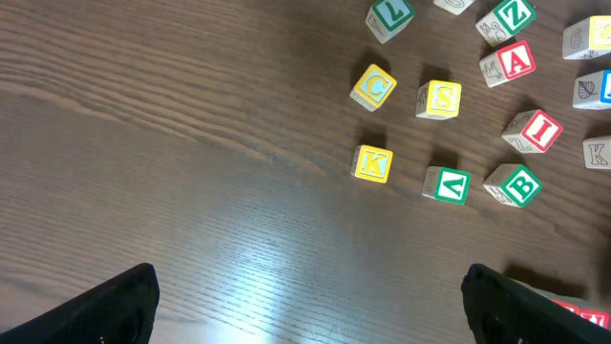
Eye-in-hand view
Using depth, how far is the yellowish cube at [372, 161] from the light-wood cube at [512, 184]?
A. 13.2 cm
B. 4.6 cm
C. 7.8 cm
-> A
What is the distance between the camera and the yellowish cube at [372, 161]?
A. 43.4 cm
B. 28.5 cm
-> B
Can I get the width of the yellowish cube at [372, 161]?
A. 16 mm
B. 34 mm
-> B
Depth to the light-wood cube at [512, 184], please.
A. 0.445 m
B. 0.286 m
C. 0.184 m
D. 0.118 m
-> B
